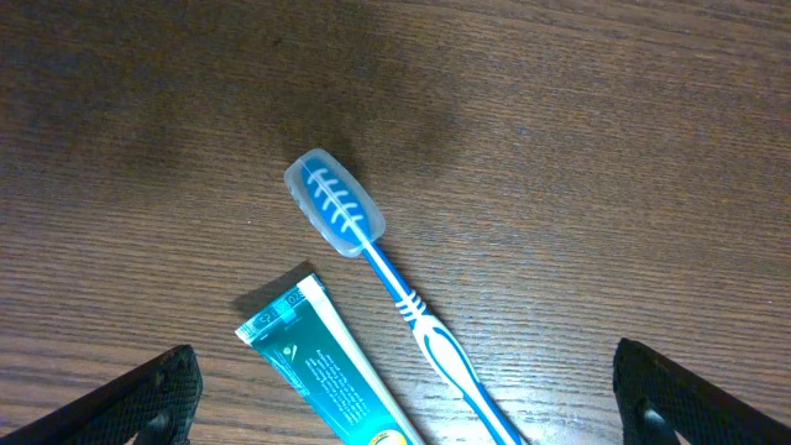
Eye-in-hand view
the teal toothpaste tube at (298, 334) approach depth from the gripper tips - 4.3 cm
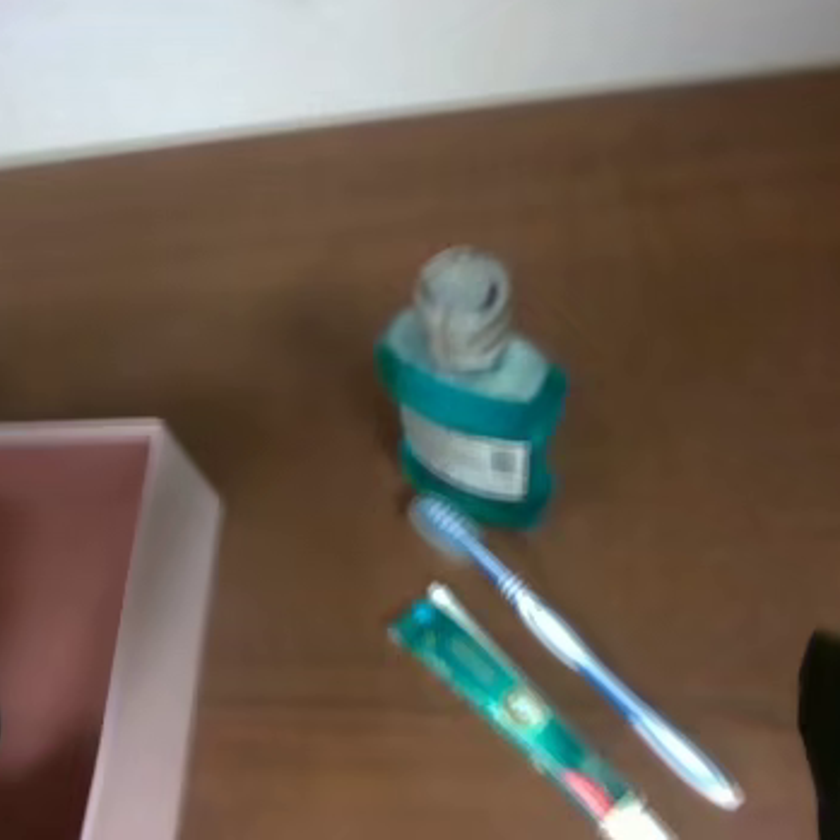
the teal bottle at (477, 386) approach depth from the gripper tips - 19.8 cm
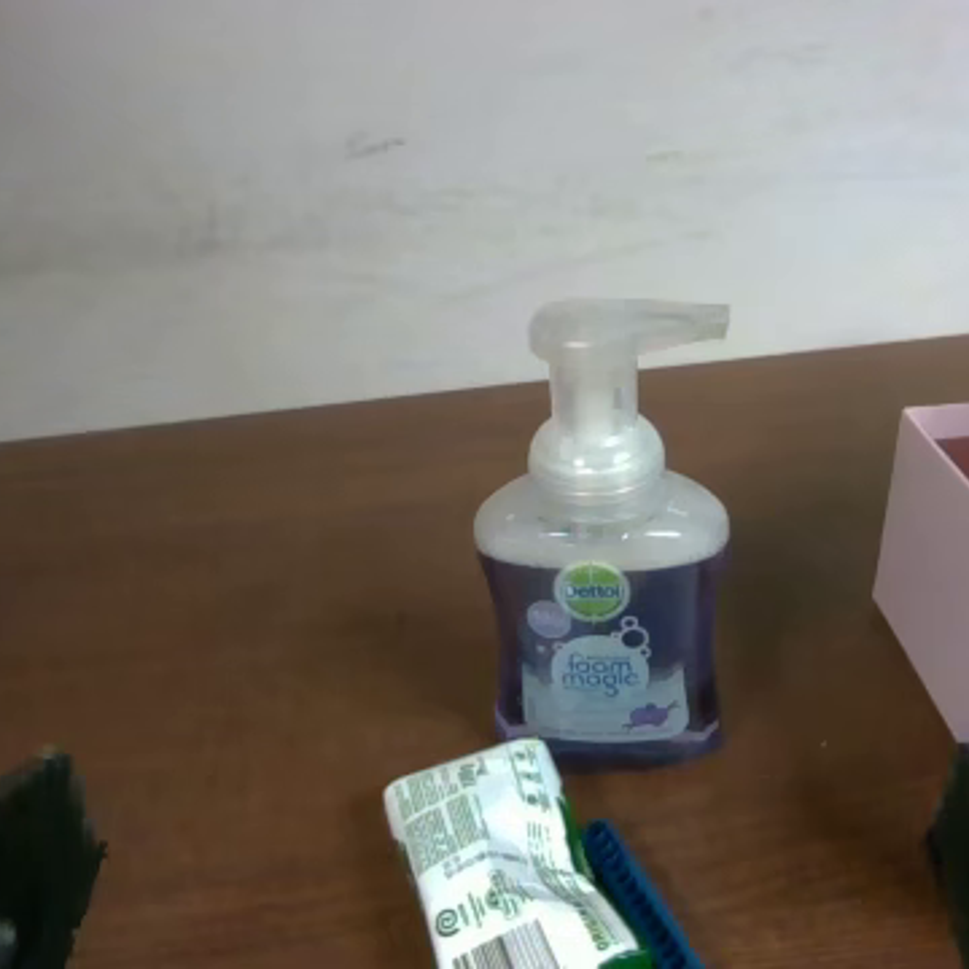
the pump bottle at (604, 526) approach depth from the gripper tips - 16.1 cm
